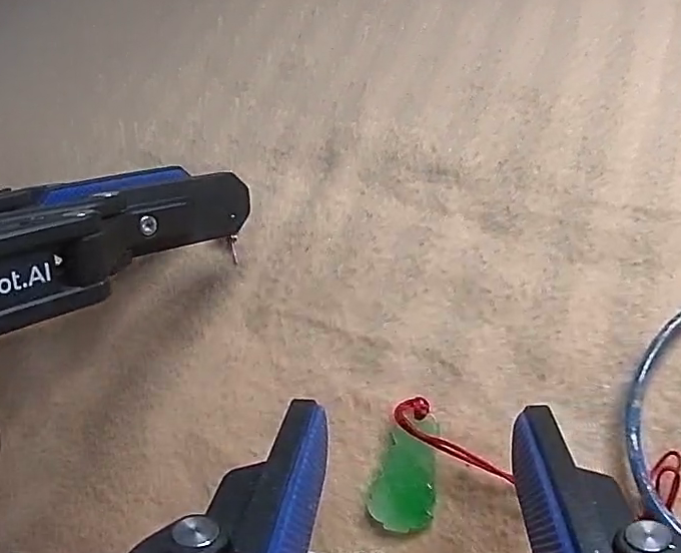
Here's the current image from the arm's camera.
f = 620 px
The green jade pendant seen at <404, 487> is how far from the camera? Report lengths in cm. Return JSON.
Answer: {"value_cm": 15.0}
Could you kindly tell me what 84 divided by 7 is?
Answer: It is 12.
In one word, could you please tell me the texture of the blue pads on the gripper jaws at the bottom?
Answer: Ridged
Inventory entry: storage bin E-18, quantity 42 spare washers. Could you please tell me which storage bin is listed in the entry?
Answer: Bin E-18
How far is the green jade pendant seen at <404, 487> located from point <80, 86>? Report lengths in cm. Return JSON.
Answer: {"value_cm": 26.7}
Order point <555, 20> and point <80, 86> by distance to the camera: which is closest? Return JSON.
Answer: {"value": "point <555, 20>"}
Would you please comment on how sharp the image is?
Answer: The image looks somewhat soft and grainy rather than crisp.
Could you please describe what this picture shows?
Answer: Black and blue robot gripper jaws are over a tan, fuzzy-looking surface with a green pendant on a red cord, while another black and blue arm reaches in from the left and part of a bluish ring shows at the right.
